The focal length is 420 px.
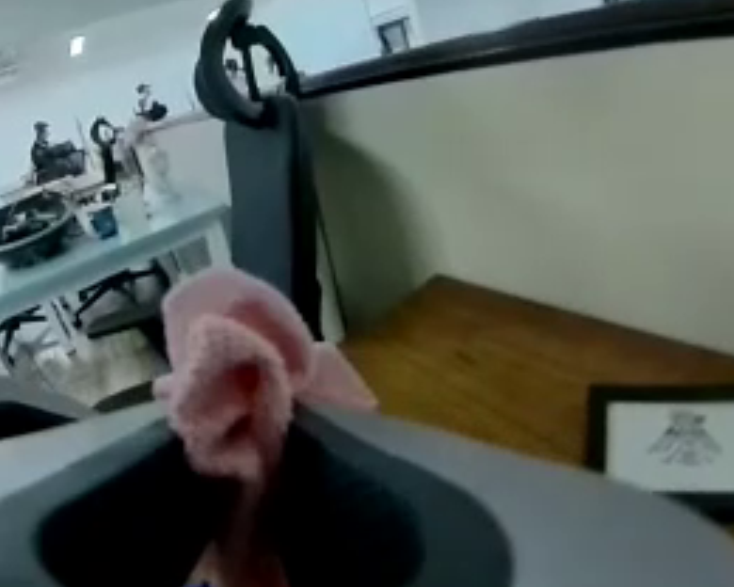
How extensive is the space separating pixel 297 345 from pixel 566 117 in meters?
0.362

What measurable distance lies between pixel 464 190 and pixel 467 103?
0.102m

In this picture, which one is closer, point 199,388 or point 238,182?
point 199,388

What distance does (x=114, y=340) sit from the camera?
211.8cm

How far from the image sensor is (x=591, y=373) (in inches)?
15.15

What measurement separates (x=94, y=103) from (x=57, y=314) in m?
3.360

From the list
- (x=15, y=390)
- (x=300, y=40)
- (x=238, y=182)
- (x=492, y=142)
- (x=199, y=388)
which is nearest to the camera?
(x=199, y=388)

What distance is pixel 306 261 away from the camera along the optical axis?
0.467 meters

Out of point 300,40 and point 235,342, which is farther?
point 300,40

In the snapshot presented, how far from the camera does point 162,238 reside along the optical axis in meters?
1.048

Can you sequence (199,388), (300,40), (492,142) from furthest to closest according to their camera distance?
(300,40), (492,142), (199,388)

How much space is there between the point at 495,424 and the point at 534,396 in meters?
0.044

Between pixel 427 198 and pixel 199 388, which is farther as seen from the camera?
pixel 427 198

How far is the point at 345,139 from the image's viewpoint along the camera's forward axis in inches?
23.89

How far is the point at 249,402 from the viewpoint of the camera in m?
0.095

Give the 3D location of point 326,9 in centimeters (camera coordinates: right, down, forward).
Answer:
(-36.1, -353.3, 461.7)

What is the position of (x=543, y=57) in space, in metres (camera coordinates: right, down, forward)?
(0.170, -0.200, 0.350)

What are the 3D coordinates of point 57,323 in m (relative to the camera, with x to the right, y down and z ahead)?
(-1.749, 0.259, 2.093)

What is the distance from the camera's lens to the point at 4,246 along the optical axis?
0.867 m

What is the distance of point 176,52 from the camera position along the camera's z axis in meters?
4.365

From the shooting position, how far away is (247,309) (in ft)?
0.341

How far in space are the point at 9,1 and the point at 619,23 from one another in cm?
417.4

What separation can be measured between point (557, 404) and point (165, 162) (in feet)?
4.406
